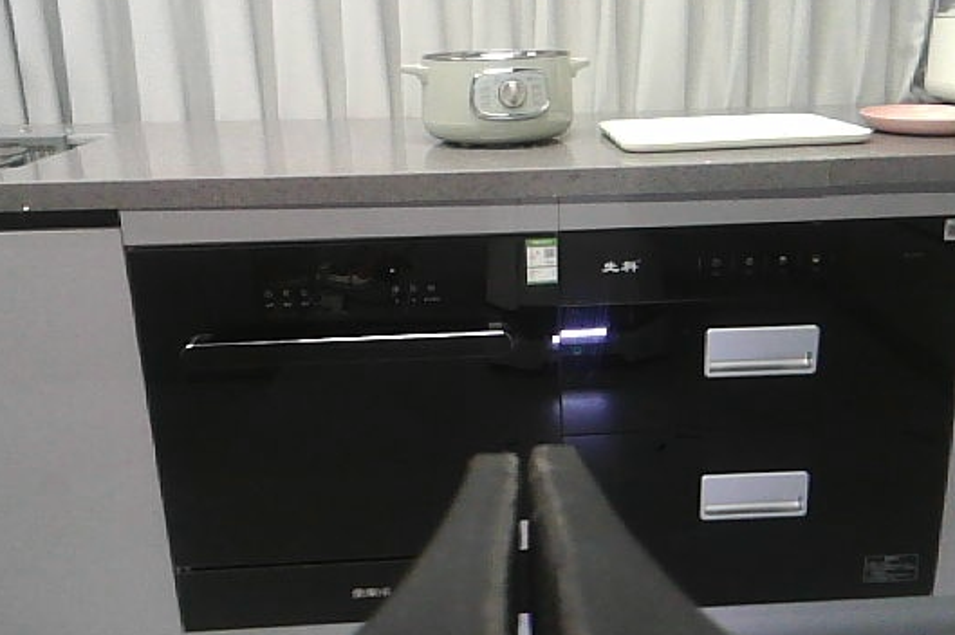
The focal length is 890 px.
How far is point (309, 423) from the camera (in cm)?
128.1
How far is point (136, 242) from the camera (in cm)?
119.5
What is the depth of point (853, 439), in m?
1.342
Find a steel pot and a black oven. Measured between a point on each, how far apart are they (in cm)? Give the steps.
Steel pot: at (495, 96), depth: about 131.2 cm
Black oven: at (748, 377), depth: about 130.3 cm
Offset across the image: about 55.3 cm
Depth offset = 131.2 - 130.3 = 0.9 cm
Total distance = sqrt(offset across the image^2 + depth offset^2) = sqrt(55.3^2 + 0.9^2) = 55.3 cm
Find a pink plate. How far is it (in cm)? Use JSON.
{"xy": [925, 119], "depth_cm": 133.8}
